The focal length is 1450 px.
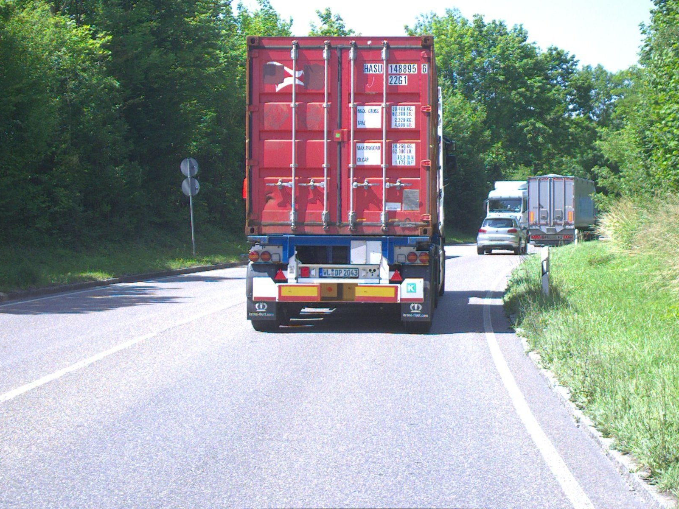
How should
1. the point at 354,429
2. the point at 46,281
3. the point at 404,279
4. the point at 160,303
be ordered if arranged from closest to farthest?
1. the point at 354,429
2. the point at 404,279
3. the point at 160,303
4. the point at 46,281

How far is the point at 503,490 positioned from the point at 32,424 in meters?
3.68

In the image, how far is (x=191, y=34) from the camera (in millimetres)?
51819

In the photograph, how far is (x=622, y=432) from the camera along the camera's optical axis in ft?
30.0

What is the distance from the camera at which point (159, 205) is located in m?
50.5

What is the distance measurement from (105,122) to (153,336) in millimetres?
29518

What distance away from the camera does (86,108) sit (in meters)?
44.6

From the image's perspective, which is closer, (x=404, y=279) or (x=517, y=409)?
(x=517, y=409)

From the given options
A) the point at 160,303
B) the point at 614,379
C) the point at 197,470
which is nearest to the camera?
the point at 197,470

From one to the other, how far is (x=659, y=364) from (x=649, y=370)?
3.4 inches

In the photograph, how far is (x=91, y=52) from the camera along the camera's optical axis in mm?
45566

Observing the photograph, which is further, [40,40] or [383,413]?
[40,40]

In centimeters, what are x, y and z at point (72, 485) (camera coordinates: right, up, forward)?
(-144, -124, 785)

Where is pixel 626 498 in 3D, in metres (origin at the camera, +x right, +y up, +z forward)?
(1.49, -1.26, 7.52)

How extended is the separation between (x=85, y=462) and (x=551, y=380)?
17.5ft

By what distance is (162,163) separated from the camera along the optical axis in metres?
53.3

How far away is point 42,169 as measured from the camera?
43.8 m

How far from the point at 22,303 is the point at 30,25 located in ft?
58.9

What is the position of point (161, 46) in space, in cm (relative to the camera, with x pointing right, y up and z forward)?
(-602, 696, 4904)

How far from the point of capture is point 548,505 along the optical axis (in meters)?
7.29

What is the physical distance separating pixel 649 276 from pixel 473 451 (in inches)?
671

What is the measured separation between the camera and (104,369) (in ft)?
43.5
